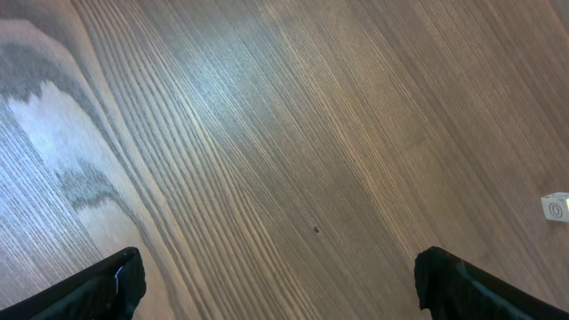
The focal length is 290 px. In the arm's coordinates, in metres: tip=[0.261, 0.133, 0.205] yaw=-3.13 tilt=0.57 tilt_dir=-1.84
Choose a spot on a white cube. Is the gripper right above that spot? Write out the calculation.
White cube: at (554, 201)
Spot straight below the gripper: (247, 208)
Offset right in the picture: about 0.387 m
Offset up in the picture: about 0.009 m
Picture right, in the arm's axes = (cos(yaw), sin(yaw)) = (cos(-3.13), sin(-3.13)) = (-1.000, -0.012)
Picture up, in the arm's axes = (-sin(yaw), cos(yaw)) = (0.012, -1.000)
Move = offset right * picture right + offset up * picture up = 0.387 * (-1.000, -0.012) + 0.009 * (0.012, -1.000) = (-0.387, -0.014) m
Goal = tip + move = (0.261, 0.133) + (-0.387, -0.014) = (-0.126, 0.119) m
Distance to move = sqrt((-0.387)^2 + (-0.014)^2) = 0.387 m
Lined up (within 0.02 m)? 0.387 >= 0.02, so no
